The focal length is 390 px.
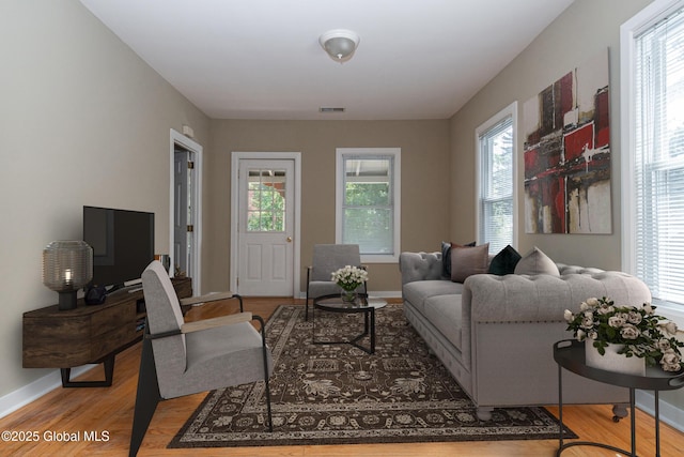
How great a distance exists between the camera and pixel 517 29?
3385mm

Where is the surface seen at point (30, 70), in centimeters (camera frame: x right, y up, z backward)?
(-201, 102, -252)

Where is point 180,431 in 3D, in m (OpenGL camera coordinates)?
(-0.86, -1.08, -2.08)

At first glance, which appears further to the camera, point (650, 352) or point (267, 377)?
point (267, 377)

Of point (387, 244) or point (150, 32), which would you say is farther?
point (387, 244)

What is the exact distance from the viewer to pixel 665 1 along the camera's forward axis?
7.09 feet

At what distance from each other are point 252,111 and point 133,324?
3751 millimetres

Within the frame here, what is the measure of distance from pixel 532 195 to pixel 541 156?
355mm

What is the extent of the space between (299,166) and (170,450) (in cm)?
471

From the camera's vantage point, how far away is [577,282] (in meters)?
2.07

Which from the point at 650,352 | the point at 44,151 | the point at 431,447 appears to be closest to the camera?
the point at 650,352

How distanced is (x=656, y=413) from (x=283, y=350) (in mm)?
2598

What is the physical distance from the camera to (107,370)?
106 inches

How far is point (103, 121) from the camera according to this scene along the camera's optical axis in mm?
3314

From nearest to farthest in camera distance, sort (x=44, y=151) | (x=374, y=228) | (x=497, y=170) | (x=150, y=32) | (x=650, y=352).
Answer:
(x=650, y=352) → (x=44, y=151) → (x=150, y=32) → (x=497, y=170) → (x=374, y=228)

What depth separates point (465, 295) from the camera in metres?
2.15

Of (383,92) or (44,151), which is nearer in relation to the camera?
(44,151)

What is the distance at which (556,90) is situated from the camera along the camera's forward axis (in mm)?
3180

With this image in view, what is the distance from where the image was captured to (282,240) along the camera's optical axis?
244 inches

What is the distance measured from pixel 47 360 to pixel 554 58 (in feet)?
14.0

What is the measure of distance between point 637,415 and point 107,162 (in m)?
4.26

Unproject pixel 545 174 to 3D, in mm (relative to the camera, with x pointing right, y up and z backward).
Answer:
(1729, 454, -3311)

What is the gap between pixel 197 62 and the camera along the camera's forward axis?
4074 millimetres
